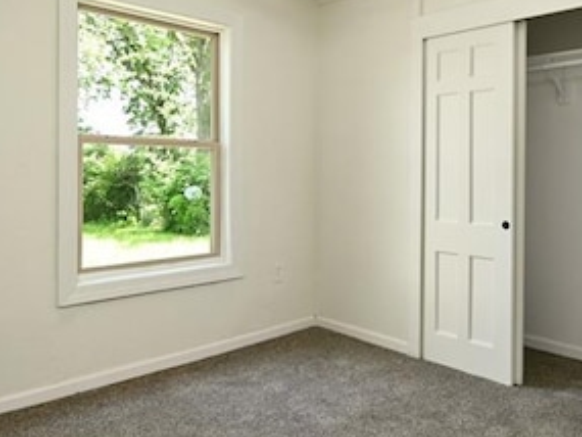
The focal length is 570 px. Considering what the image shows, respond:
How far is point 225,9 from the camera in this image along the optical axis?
3.82m

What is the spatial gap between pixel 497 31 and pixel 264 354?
2531 mm

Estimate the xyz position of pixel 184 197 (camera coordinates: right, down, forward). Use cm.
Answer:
(-67, -16, 392)

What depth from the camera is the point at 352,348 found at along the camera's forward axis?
3.98m

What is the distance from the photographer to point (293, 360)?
378cm

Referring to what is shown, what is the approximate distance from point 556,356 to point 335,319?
1.59 m

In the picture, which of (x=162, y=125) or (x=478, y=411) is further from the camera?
(x=162, y=125)

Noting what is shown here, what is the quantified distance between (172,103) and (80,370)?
65.7 inches

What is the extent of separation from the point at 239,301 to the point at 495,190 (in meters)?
1.90

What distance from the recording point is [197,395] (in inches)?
130

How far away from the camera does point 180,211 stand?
12.8 ft

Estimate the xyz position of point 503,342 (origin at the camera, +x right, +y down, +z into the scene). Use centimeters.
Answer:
(124, 71, 322)

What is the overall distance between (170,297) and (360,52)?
2.11 metres

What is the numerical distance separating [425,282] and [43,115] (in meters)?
2.44

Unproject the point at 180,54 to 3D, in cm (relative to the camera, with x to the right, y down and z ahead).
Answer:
(-71, -110, 382)

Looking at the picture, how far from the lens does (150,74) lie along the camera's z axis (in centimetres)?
372

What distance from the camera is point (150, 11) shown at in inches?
139

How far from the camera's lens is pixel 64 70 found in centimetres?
323

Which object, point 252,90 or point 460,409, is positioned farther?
point 252,90

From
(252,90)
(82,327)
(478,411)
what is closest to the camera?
(478,411)

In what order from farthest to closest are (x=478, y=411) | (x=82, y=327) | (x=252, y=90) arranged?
(x=252, y=90)
(x=82, y=327)
(x=478, y=411)

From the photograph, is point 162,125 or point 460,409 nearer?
point 460,409

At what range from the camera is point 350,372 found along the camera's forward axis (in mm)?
3519
